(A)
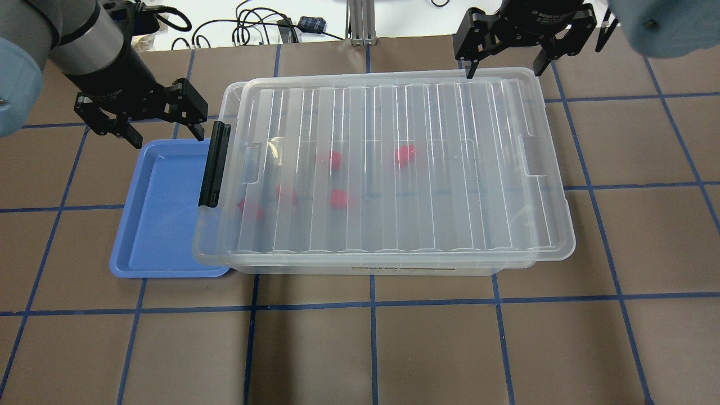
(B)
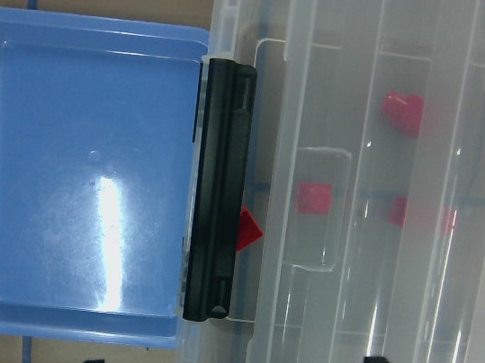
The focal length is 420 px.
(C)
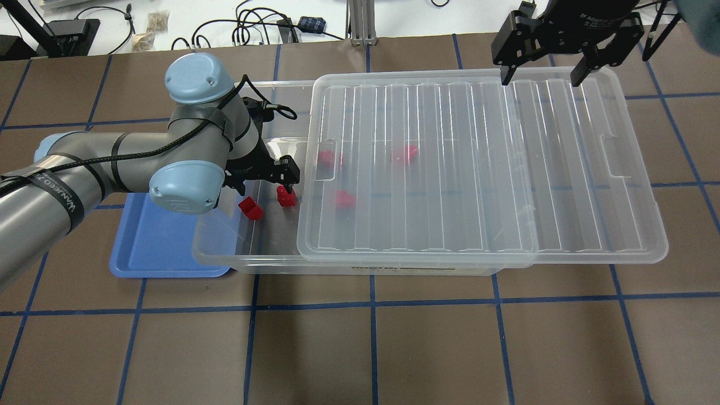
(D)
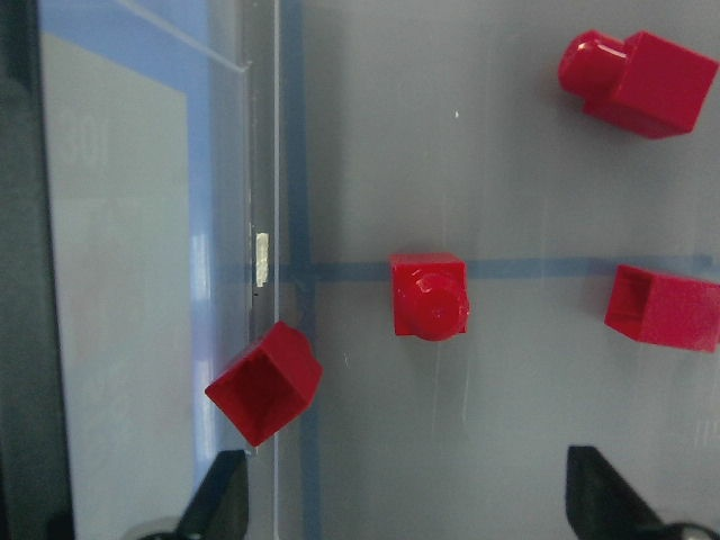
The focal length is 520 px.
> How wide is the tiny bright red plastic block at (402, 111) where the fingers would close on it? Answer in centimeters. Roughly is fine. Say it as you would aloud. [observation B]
Four centimetres.
